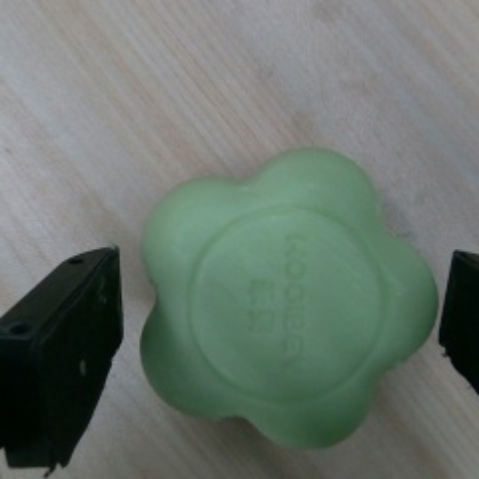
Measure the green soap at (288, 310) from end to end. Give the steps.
Actual size ≈ 6.1 cm
Edge pixels: (284, 443), (294, 150)
Size in pixels = √((294 - 284)² + (443 - 150)²) = 293 px
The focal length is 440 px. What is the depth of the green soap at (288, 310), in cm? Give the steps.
Distance from the camera = focal length · actual size / size in pixels = 440 · 6.1 / 293 = 9.2 cm
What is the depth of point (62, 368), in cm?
6.7
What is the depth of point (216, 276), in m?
0.09
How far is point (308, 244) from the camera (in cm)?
8.5
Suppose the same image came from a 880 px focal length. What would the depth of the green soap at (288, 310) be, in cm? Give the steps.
Distance from the camera = focal length · actual size / size in pixels = 880 · 6.1 / 293 = 18.3 cm
